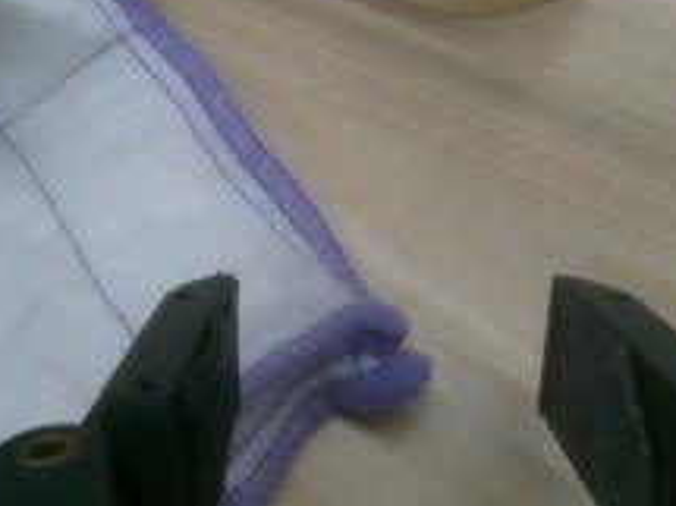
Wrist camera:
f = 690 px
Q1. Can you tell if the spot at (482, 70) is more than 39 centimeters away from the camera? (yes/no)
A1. No

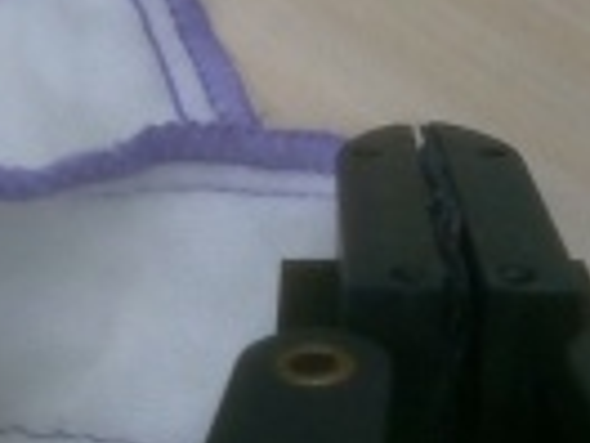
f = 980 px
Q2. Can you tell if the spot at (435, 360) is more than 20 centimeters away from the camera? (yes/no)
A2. No

